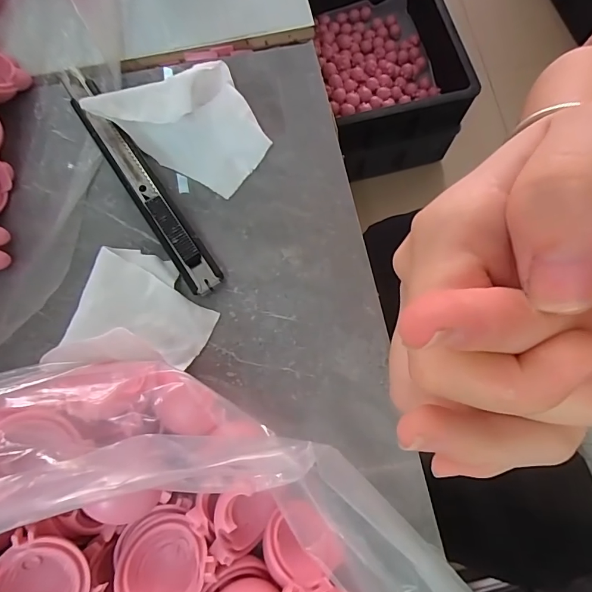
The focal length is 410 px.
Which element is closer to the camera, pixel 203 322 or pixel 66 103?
pixel 203 322

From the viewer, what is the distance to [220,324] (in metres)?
0.18

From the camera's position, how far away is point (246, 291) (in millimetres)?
181

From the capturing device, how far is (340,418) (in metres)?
0.17

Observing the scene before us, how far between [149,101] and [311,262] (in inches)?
4.17

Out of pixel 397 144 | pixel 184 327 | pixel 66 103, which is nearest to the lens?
pixel 184 327

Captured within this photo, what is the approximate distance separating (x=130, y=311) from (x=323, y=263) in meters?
0.09

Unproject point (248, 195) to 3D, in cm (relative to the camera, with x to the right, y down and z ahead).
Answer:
(-2.2, -4.7, 19.2)

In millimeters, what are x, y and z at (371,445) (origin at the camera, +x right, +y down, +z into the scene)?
(31, 61, 166)

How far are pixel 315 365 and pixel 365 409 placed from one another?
27mm

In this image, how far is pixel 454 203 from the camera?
0.341 ft

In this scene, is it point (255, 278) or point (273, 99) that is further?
point (273, 99)

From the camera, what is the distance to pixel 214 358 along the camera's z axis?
17.3 centimetres

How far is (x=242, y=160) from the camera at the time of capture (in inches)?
7.44

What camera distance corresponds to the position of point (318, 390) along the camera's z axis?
17.0cm

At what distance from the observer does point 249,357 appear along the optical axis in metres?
0.17

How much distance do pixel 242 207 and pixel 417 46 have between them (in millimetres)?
1026

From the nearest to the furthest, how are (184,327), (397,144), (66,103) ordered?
(184,327), (66,103), (397,144)

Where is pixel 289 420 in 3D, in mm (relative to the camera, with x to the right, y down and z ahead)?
(-3, 51, 167)

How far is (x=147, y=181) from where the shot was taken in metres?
0.19

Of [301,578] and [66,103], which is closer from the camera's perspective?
[301,578]

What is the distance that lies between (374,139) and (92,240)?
0.81 m
